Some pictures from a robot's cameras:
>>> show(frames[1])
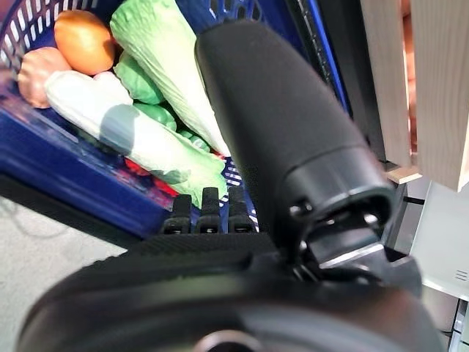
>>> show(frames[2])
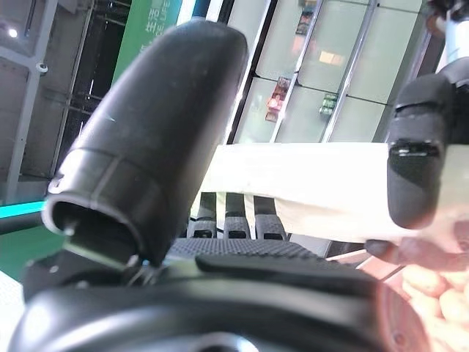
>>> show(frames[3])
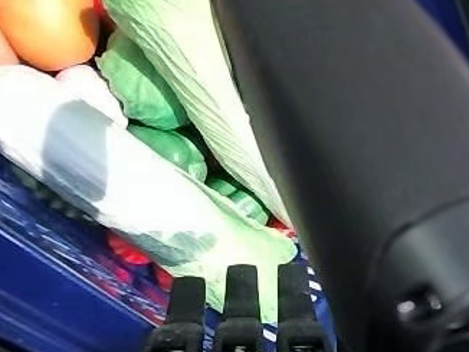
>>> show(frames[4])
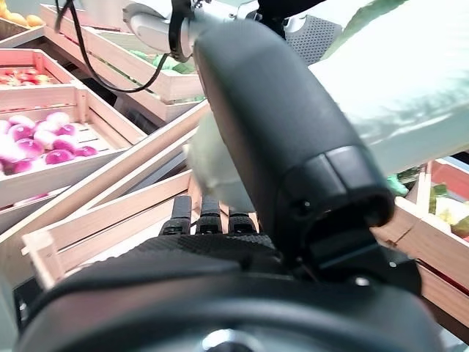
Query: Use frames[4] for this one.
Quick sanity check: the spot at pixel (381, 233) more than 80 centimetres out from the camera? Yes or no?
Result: no
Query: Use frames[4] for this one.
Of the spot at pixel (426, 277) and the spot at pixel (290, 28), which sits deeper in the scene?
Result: I think the spot at pixel (426, 277).
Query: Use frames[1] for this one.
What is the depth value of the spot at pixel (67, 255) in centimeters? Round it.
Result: The depth is 41 centimetres.
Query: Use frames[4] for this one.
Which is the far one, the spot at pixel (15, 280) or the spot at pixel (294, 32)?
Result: That's the spot at pixel (15, 280).
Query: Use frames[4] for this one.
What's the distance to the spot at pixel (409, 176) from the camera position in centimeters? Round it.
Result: Estimated at 42 centimetres.
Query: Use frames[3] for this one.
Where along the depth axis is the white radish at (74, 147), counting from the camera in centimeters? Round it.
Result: Depth: 32 centimetres.
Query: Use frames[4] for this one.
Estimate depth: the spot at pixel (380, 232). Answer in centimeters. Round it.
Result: I'd estimate 37 centimetres.
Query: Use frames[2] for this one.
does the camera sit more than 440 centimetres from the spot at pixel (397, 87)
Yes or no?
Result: no
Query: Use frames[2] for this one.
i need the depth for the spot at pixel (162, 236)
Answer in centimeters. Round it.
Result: The spot at pixel (162, 236) sits about 6 centimetres away.
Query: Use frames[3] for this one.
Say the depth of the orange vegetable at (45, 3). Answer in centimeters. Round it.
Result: 34 centimetres from the camera.
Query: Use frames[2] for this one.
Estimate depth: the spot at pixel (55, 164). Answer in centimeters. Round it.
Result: Depth: 312 centimetres.
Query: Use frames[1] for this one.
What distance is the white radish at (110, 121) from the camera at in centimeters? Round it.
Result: Roughly 29 centimetres from the viewpoint.
